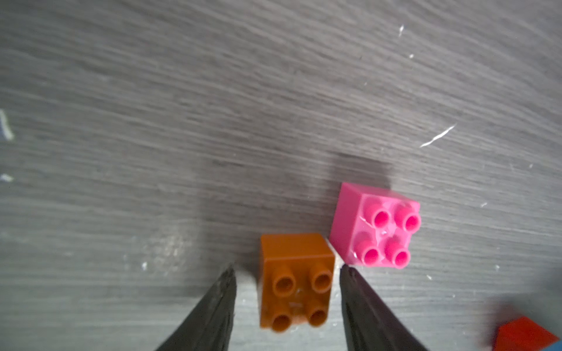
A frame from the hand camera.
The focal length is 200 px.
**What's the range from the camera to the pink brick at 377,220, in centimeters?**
8.7 cm

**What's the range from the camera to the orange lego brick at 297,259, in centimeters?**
8.0 cm

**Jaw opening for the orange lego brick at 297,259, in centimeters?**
3.0 cm

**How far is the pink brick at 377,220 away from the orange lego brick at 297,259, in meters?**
0.039 m

